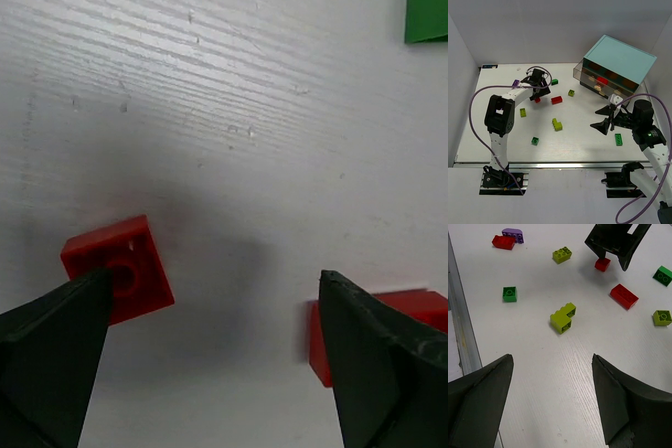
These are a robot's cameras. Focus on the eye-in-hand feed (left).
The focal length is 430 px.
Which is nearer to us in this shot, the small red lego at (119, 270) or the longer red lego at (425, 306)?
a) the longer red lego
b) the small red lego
b
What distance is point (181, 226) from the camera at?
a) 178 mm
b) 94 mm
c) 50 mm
a
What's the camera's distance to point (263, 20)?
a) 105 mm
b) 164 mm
b
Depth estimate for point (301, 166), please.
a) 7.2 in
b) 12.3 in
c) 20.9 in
a
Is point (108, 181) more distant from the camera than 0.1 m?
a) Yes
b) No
a
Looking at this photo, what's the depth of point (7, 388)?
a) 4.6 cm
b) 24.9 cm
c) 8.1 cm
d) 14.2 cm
c
